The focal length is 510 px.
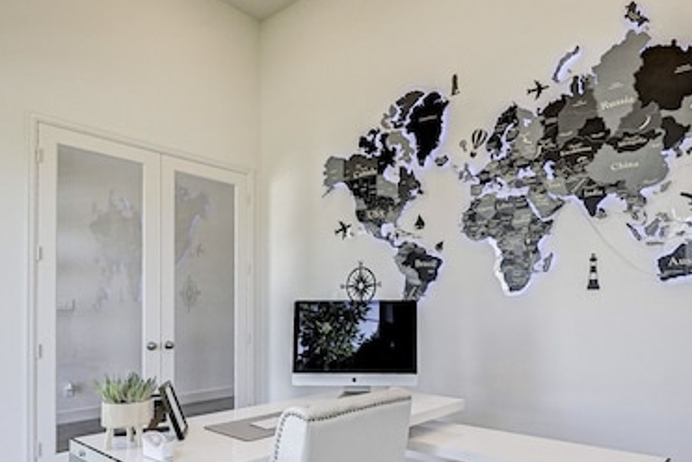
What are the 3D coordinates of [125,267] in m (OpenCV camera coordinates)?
(-1.57, 0.28, 3.82)

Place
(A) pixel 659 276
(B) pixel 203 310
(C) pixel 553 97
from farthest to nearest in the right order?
1. (B) pixel 203 310
2. (C) pixel 553 97
3. (A) pixel 659 276

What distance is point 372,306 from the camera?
109 inches

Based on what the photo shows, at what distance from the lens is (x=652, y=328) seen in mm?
2445

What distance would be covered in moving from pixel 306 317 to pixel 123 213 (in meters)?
1.85

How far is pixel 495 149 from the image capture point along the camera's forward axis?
124 inches

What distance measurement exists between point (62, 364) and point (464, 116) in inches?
121

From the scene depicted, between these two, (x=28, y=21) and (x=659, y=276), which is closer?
(x=659, y=276)

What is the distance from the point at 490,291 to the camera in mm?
3070

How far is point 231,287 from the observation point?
14.7 feet

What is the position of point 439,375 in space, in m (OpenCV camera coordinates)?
(0.63, 0.96, 3.27)

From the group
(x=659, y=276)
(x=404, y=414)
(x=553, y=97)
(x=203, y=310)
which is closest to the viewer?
(x=404, y=414)

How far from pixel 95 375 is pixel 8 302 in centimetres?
72

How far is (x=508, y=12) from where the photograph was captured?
3.20 metres

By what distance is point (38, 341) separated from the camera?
11.0 feet

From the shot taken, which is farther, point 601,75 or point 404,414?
point 601,75

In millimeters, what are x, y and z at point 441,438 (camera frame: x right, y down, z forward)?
(420, 903, 2128)

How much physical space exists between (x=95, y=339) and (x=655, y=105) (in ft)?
12.2

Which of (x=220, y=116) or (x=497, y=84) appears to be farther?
(x=220, y=116)

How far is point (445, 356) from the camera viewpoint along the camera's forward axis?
3.25m

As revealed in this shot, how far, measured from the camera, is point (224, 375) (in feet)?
14.1

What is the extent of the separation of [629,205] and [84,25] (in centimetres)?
367

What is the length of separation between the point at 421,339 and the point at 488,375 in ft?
1.80
